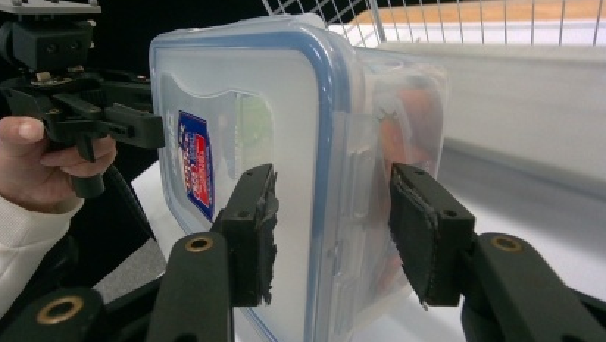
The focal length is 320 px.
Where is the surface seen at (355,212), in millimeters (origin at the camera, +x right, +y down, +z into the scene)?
(15, 12, 91)

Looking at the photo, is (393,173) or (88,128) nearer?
(393,173)

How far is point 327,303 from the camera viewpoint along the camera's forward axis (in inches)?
3.69

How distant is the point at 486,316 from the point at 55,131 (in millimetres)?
255

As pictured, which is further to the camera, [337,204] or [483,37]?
[483,37]

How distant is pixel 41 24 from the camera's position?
23.4 cm

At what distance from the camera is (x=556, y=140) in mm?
243

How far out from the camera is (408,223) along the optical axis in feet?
0.28

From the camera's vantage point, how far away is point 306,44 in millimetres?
87

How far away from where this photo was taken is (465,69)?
347 millimetres

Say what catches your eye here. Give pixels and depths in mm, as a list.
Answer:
- container [252,106]: 129 mm

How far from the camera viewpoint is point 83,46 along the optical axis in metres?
0.26

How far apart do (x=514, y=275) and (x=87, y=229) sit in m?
1.43

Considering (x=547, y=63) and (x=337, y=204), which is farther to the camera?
(x=547, y=63)

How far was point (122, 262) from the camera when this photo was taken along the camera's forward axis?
4.390 ft

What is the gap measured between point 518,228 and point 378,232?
0.18 metres

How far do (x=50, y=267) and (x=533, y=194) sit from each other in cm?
57.0

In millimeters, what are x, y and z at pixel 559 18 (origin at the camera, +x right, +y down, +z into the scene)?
(271, -162, 333)
